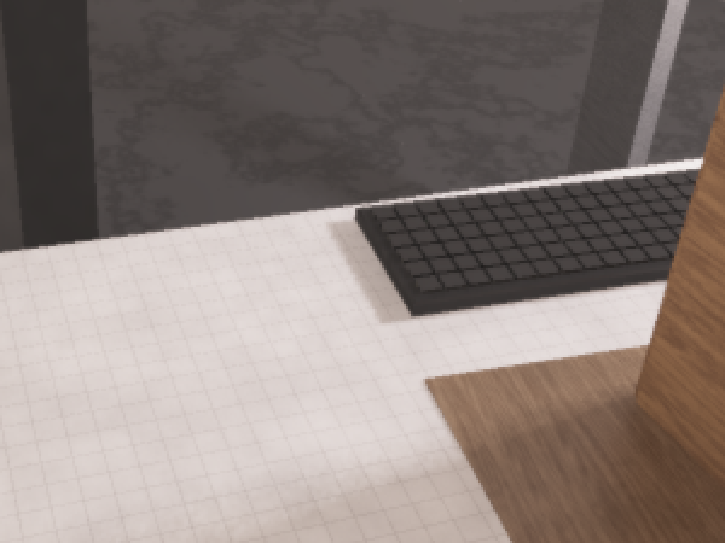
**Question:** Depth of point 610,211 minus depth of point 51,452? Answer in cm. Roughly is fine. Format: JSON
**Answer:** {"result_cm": 25}

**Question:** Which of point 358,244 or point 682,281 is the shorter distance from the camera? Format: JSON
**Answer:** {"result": "point 682,281"}

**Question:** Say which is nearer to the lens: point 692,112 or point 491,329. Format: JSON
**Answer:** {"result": "point 491,329"}

